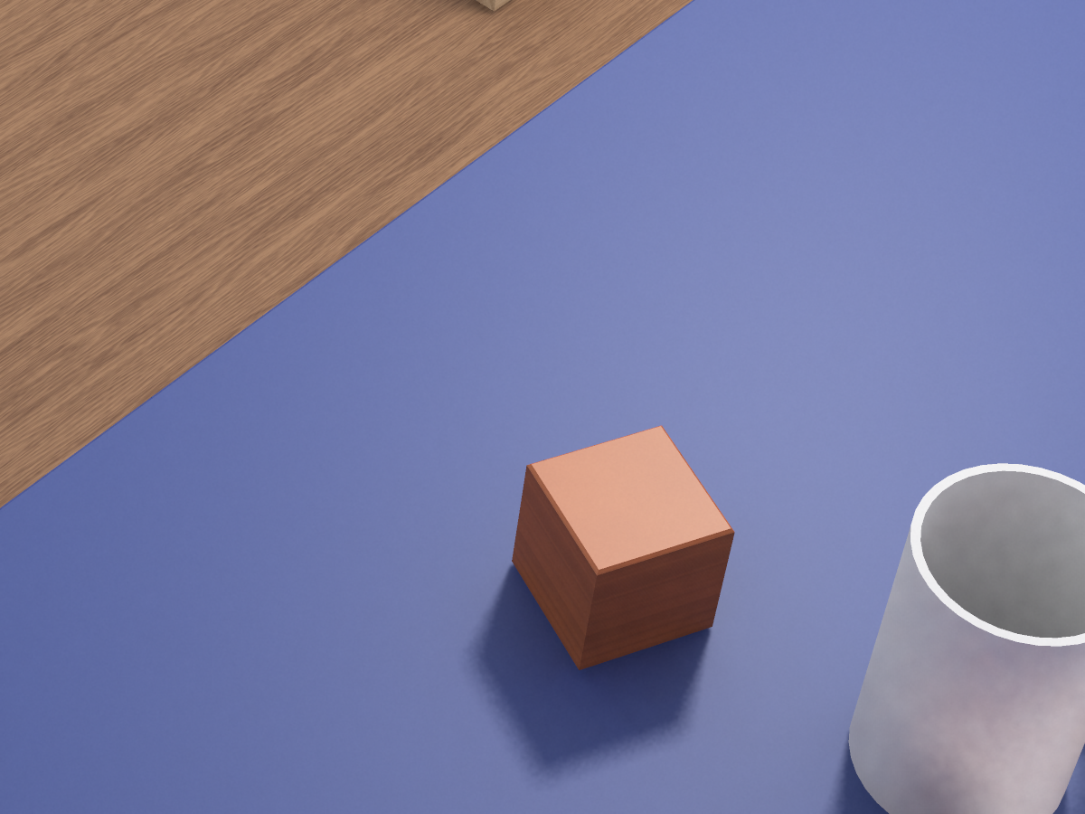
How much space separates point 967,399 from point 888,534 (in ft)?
0.25

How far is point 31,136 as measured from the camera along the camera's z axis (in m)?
2.37

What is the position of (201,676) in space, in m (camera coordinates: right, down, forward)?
(-0.106, 0.084, 0.897)

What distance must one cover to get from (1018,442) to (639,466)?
165 mm

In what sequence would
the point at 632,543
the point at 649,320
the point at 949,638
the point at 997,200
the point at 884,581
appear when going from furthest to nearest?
the point at 997,200 > the point at 649,320 > the point at 884,581 > the point at 632,543 > the point at 949,638

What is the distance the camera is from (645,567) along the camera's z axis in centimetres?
88.9

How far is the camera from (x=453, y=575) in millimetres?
936

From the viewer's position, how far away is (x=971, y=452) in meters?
1.00

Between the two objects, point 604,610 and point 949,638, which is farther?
point 604,610

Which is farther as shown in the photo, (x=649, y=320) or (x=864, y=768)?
(x=649, y=320)

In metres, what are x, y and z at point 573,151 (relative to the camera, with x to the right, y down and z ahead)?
(0.012, -0.096, 1.087)

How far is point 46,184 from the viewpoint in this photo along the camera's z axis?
233.6cm

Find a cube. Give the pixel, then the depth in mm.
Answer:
(621, 546), 888 mm

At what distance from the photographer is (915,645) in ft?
2.76

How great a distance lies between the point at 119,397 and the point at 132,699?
1.31m

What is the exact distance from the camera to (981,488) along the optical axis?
86.4cm

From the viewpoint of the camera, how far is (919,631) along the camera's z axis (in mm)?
838

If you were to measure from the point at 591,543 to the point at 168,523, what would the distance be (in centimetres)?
14.6
